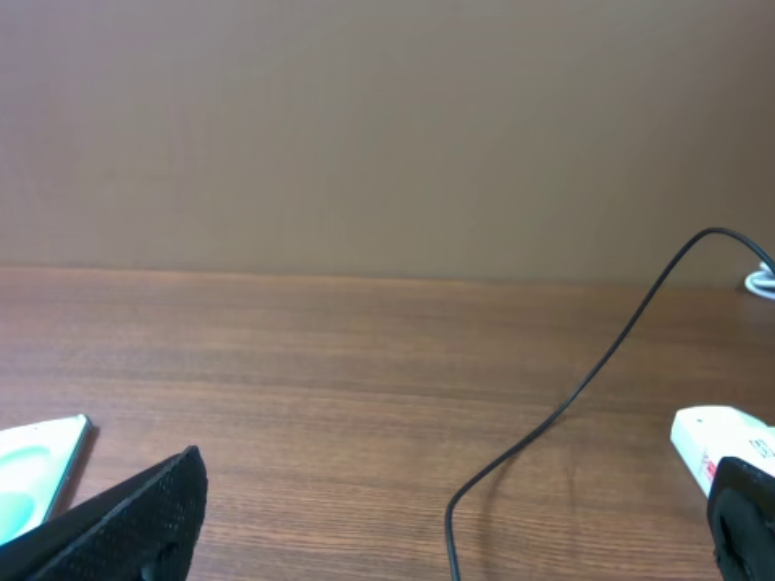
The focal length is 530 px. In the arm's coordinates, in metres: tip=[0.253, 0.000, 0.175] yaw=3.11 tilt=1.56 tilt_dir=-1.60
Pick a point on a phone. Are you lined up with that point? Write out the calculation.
Phone: pixel (8, 481)
Going straight down, the gripper lands: below the picture
Offset right in the picture ≈ -0.286 m
Offset up in the picture ≈ 0.173 m
Picture right, in the arm's axes = (cos(yaw), sin(yaw)) = (cos(3.11), sin(3.11)) = (-1.000, 0.032)
Picture up, in the arm's axes = (-sin(yaw), cos(yaw)) = (-0.032, -1.000)
Move = offset right × picture right + offset up × picture up = -0.286 × (-1.000, 0.032) + 0.173 × (-0.032, -1.000) = (0.280, -0.182) m
New position = tip + move = (0.253, 0.000) + (0.280, -0.182) = (0.533, -0.182) m
Length of the move = √(0.280² + (-0.182)²) = 0.334 m
Lined up (within 0.02 m)? 0.334 ≥ 0.02, so no
